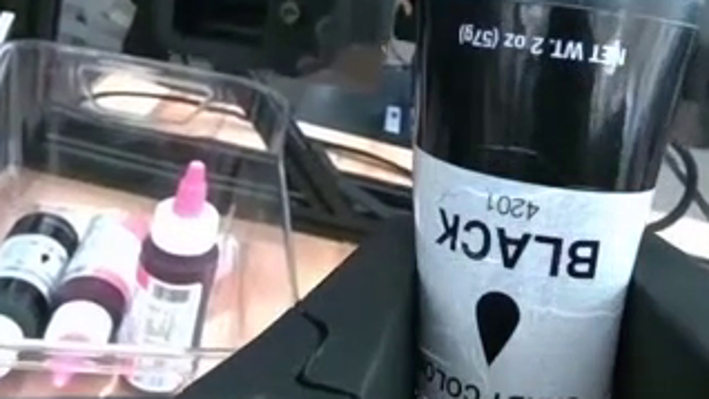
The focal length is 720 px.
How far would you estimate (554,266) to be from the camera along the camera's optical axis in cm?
8.1

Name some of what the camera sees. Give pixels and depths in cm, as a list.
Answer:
- black food-colour bottle (536, 212): 8.0 cm

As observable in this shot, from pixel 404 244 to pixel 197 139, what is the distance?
1.453 ft

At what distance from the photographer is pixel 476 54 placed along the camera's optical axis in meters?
0.079

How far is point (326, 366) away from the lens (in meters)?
0.066

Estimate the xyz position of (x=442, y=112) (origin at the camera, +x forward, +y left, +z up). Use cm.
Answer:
(8.3, -1.0, 1.0)

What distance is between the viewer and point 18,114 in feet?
1.617

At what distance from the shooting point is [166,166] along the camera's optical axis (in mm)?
527

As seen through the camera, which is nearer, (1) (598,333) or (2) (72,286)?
(1) (598,333)

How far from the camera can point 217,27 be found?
20.1 centimetres

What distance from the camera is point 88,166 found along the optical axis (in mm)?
522

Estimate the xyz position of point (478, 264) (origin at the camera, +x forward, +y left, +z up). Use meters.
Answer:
(0.083, -0.014, -0.007)

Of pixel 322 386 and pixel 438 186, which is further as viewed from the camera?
pixel 438 186

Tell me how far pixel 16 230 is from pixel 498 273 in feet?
1.240

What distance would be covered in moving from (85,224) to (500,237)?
441 millimetres

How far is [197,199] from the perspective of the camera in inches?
13.44

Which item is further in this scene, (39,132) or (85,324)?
(39,132)

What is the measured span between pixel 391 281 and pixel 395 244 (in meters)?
0.011
